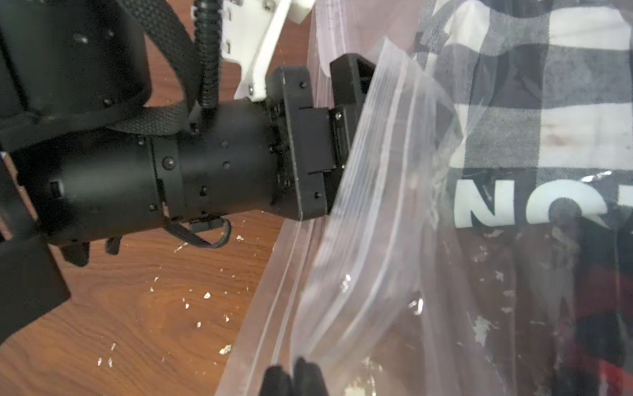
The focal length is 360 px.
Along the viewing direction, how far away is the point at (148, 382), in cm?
I'd estimate 28.5 centimetres.

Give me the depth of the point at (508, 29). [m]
Estimated at 0.218 metres.

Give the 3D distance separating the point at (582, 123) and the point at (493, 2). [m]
About 0.085 metres, straight-line.

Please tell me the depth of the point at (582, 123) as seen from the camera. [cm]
19.3 centimetres.

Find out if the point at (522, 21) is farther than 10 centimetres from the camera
yes

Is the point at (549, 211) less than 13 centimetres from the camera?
no

